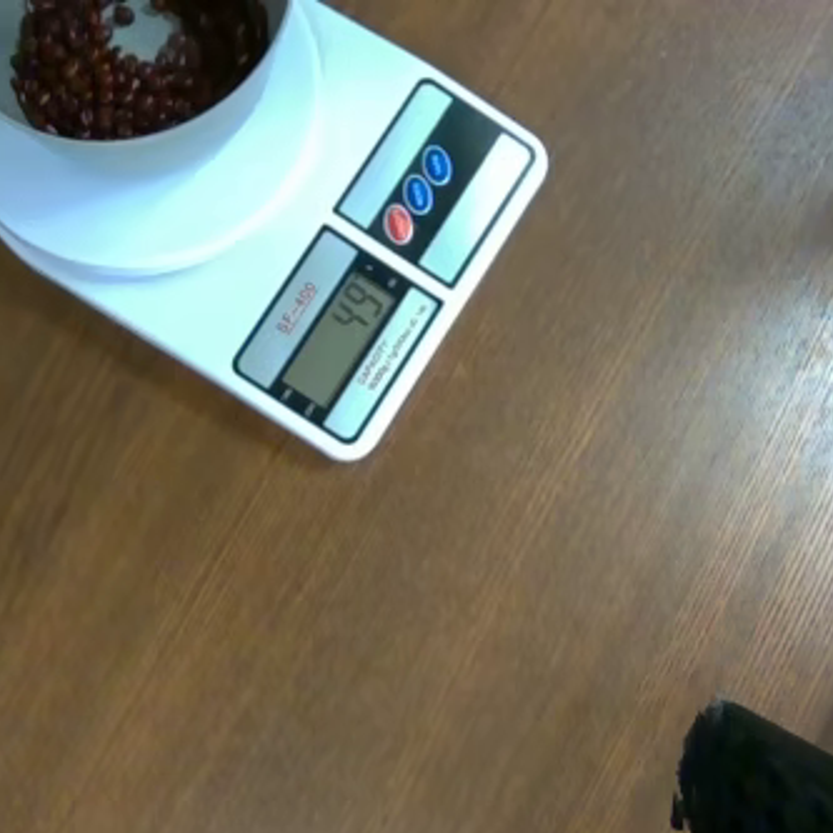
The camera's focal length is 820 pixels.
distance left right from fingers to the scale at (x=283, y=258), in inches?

Looks like 0.5 in left.

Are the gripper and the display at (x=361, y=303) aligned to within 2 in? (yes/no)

Yes.

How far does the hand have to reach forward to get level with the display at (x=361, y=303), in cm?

Roughly 23.7 cm.

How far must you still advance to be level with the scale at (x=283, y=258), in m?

It's 0.243 m.

